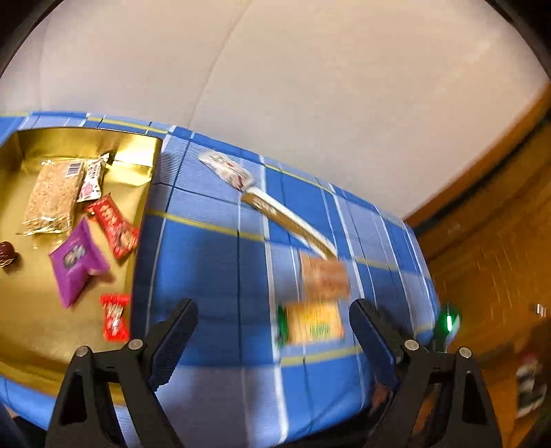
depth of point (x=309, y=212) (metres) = 0.362
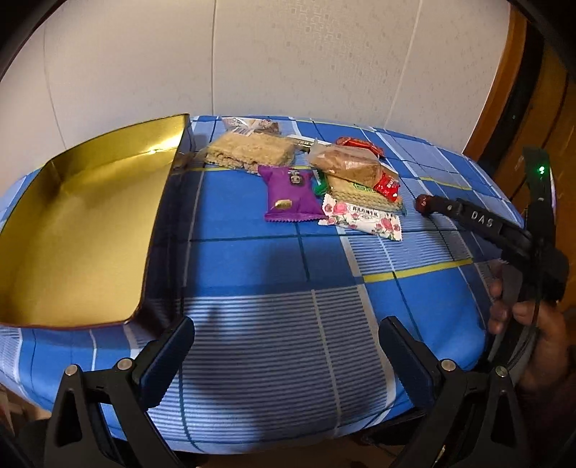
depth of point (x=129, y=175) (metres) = 0.221
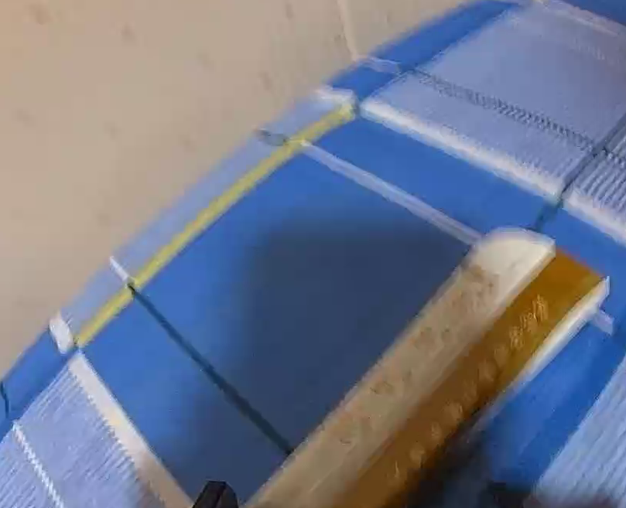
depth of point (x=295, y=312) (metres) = 0.161
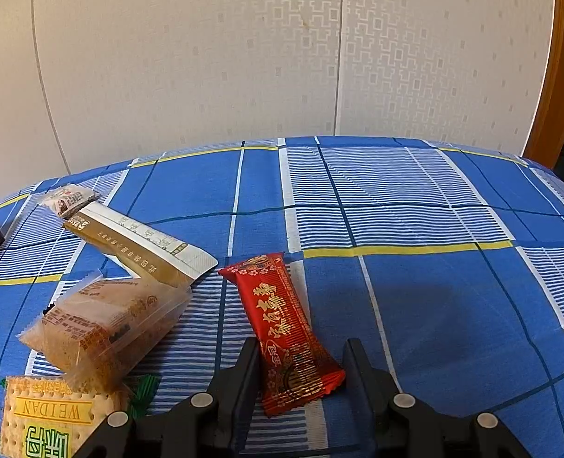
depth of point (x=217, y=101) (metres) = 0.317
